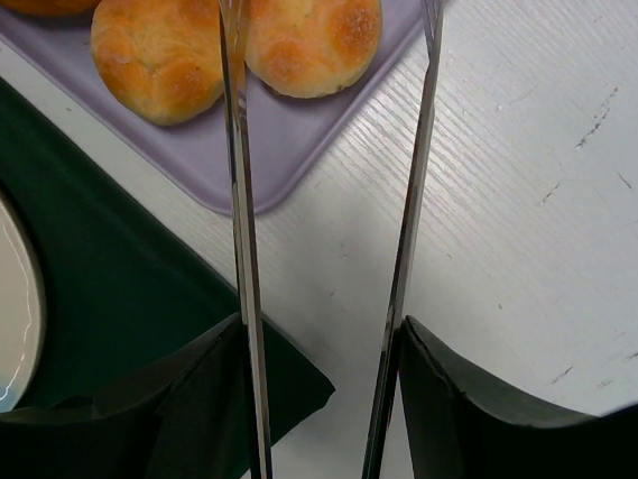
(1) Which side of the fingers is the small roll seen at column 312, row 47 on, and how far over?
Solution: My estimate is 0.7 centimeters left.
(2) how much to nudge the hand left or right for the plate seen at column 12, row 328
Solution: 17.8 centimeters left to line up with the plate seen at column 12, row 328.
(3) Quick one: depth of the lavender rectangular tray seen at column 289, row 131?
Solution: 22.9 centimeters or so.
(4) How much more must the gripper move forward for its fingers to be level with the small roll seen at column 312, row 47?
Solution: About 11.5 centimeters along the axis.
(5) I need to line up with the lavender rectangular tray. How far sideways?
Solution: Roughly 2.1 centimeters left.
